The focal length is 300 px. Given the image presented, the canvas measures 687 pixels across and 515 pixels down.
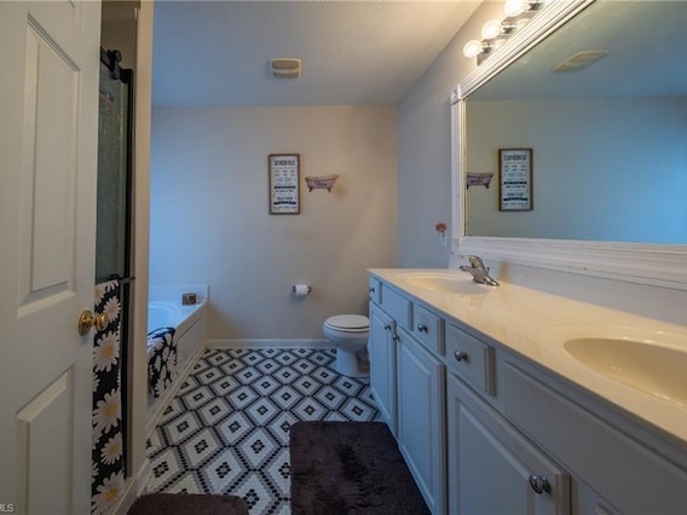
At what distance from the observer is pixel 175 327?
81.5 inches

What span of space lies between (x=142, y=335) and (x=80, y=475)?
0.56 meters

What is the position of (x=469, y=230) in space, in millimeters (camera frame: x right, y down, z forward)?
(720, -155, 1663)

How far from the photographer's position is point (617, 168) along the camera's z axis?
93 cm

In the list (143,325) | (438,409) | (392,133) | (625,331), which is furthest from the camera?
(392,133)

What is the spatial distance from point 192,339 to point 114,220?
5.27ft

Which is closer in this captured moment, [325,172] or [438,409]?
[438,409]

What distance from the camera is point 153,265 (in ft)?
8.98

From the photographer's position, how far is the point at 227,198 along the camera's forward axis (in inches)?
108

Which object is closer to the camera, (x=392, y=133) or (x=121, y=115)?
(x=121, y=115)

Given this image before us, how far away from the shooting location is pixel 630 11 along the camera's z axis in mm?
885

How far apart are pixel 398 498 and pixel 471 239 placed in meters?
1.27

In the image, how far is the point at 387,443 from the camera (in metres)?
1.52

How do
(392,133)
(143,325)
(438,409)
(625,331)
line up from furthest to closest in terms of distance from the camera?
(392,133) → (143,325) → (438,409) → (625,331)

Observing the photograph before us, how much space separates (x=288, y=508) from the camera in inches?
46.7

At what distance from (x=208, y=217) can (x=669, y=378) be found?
9.70ft

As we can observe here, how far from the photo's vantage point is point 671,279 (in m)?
0.76

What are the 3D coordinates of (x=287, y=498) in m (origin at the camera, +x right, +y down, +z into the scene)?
(-0.23, 1.00, 1.23)

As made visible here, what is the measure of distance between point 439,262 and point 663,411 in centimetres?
162

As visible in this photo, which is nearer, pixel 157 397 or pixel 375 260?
pixel 157 397

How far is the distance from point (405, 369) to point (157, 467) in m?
1.24

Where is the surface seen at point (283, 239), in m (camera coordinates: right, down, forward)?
(-0.56, -0.17, 2.79)

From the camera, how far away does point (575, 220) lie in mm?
1074
